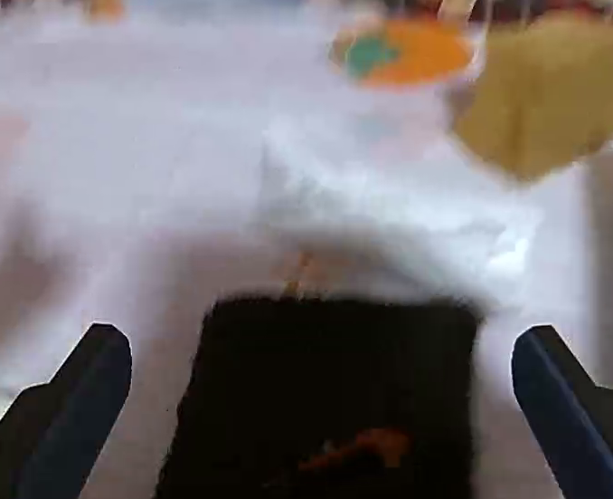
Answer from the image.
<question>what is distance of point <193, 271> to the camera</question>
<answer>About 0.210 meters.</answer>
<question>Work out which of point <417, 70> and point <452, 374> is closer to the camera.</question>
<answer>Point <452, 374>.</answer>
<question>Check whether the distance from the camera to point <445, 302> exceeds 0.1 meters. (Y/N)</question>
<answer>Y.</answer>
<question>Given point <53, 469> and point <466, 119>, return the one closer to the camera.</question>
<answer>Point <53, 469>.</answer>
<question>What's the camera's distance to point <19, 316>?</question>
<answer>About 0.200 meters.</answer>
